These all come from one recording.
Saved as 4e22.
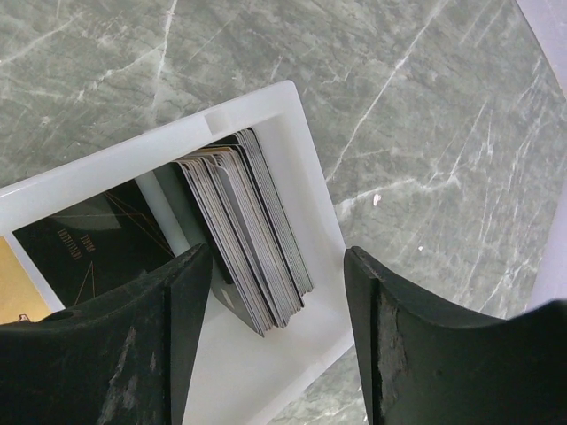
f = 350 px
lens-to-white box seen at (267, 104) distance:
12.4 cm
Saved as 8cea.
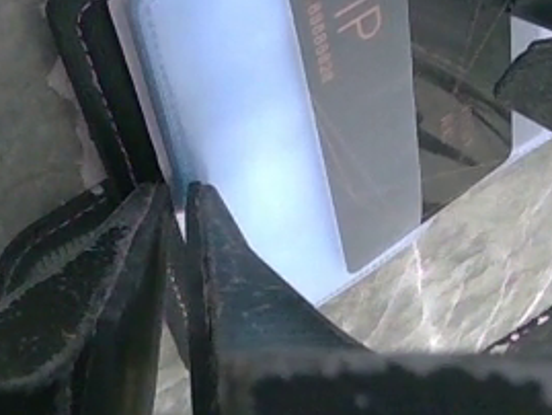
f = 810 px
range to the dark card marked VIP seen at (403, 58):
16.3 cm
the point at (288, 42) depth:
14.2 cm
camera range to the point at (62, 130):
13.5 cm
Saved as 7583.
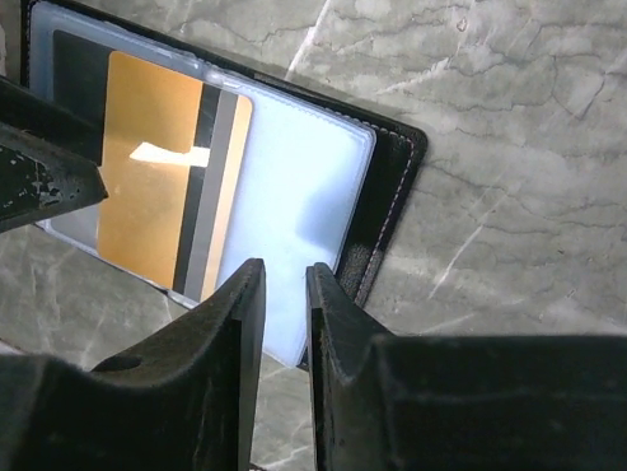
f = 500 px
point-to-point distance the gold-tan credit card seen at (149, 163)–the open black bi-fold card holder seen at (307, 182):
6.2 cm
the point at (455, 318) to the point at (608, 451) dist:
14.2 cm
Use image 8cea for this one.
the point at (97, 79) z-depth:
12.6 cm
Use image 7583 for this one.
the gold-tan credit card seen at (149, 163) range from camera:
18.1 cm
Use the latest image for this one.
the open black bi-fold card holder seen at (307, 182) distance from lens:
16.2 cm
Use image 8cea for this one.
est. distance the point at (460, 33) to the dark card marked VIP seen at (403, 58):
1.6 cm
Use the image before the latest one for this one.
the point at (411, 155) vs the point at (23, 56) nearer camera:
The point at (23, 56)
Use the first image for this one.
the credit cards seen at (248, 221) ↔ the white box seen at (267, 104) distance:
4.8 cm
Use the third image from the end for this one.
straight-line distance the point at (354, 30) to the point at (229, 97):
11.1 cm
